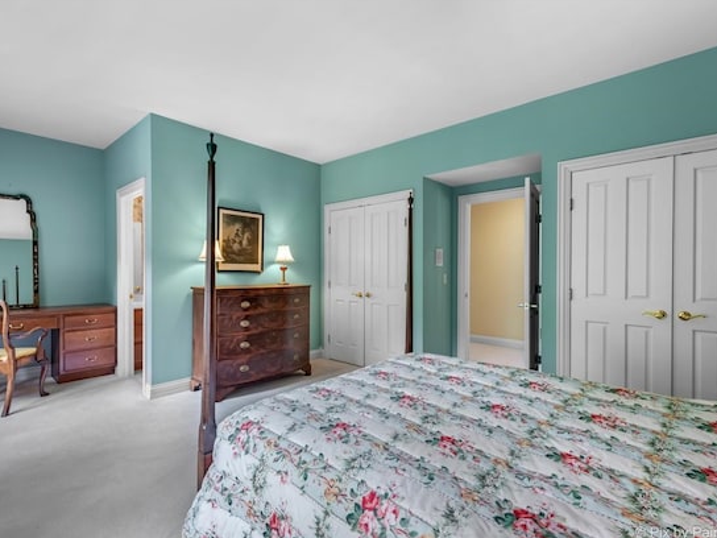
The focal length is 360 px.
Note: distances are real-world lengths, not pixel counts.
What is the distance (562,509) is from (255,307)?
3107 millimetres

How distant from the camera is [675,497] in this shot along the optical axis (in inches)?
37.9

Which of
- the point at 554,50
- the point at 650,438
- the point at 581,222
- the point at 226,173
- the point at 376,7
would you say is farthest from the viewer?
the point at 226,173

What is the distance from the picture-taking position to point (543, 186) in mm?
3238

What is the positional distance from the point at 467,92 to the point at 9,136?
4781 mm

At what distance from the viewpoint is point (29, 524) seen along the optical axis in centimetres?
165

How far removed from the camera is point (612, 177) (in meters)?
2.94

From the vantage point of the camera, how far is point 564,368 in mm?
3097

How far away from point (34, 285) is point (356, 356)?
12.7ft

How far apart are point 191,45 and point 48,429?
10.0 ft

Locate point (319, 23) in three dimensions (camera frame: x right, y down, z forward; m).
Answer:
(-0.24, -1.49, 2.15)

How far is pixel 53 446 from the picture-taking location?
7.75 ft

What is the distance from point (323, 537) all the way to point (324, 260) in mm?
4116

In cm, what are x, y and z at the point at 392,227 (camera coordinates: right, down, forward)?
(38, -50, 431)

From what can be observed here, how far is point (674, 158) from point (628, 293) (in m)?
1.01

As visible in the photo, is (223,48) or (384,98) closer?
(223,48)

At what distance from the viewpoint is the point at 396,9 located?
6.81 feet

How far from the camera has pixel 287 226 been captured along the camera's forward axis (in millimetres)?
4601

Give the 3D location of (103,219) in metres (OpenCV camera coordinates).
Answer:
(-3.28, -0.63, 4.34)

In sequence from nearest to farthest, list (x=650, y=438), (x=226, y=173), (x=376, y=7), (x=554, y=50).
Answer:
(x=650, y=438) → (x=376, y=7) → (x=554, y=50) → (x=226, y=173)

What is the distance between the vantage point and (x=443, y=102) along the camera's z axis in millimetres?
3258

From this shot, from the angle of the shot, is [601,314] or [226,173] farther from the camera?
[226,173]
